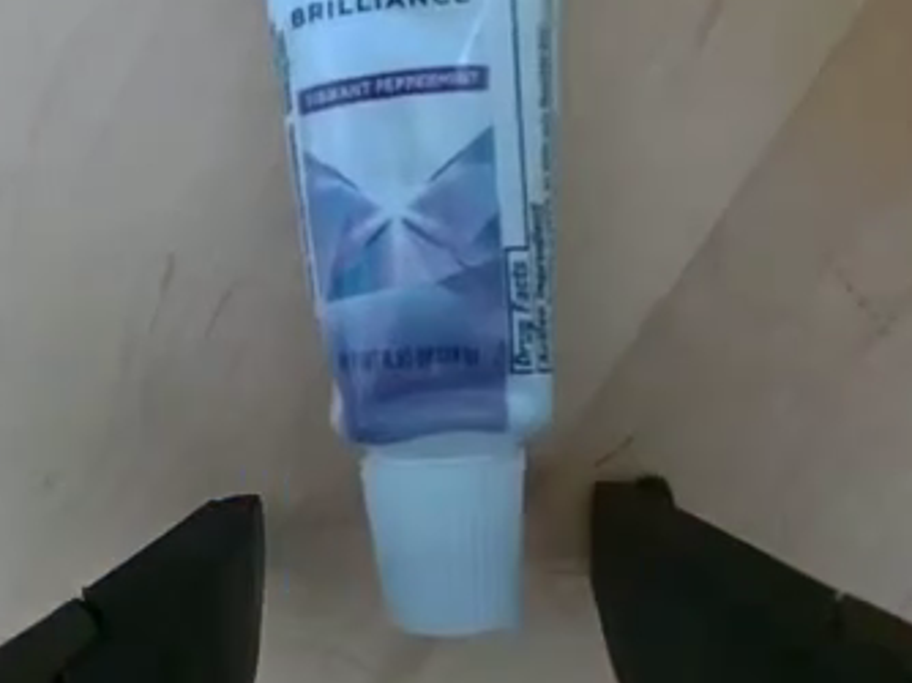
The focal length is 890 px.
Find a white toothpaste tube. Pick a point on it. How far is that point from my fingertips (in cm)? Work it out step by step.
Where the fingertips would meet: pixel (422, 513), depth ≈ 11.0 cm
White toothpaste tube: pixel (408, 187), depth ≈ 7.7 cm
Ahead = object depth − fingertip depth = 7.7 − 11.0 = -3.3 cm
Right of the fingertips ≈ -0.4 cm
Down from the fingertips ≈ -3.4 cm
Total distance = √(ahead² + right² + down²) = √((-3.3)² + (-0.4)² + (-3.4)²) = 4.8 cm
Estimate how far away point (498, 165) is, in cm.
7.6
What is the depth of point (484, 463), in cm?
8.1
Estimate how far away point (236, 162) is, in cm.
9.6
